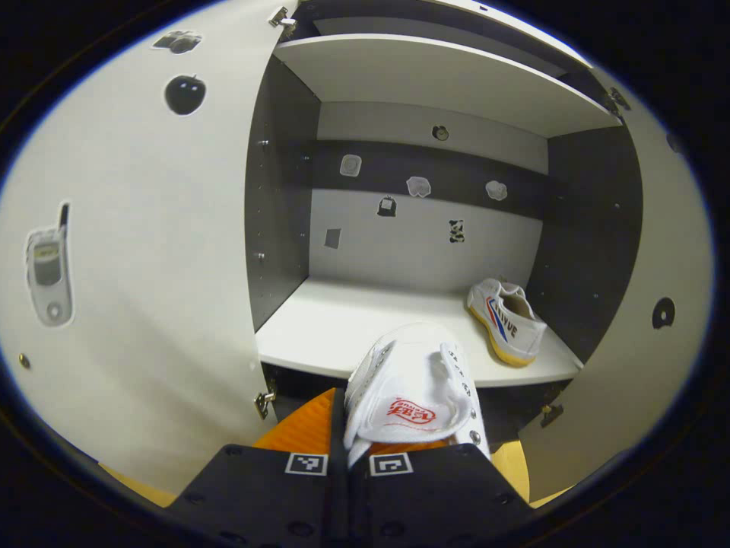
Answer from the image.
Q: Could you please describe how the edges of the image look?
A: Dark, with a rounded fisheye border
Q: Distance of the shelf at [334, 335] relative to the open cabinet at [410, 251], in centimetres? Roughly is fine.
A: It comes to 26 centimetres.
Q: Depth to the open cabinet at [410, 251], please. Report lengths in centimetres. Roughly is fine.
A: Around 48 centimetres.
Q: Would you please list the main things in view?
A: Cabinet, shoes, stickers, gripper
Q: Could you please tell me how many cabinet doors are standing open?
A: Two cabinet doors are standing open.
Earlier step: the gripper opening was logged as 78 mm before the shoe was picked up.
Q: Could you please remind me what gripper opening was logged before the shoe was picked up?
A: 78 mm
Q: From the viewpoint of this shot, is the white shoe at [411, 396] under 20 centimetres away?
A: Yes.
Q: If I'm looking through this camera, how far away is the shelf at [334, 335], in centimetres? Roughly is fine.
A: It's 31 centimetres away.
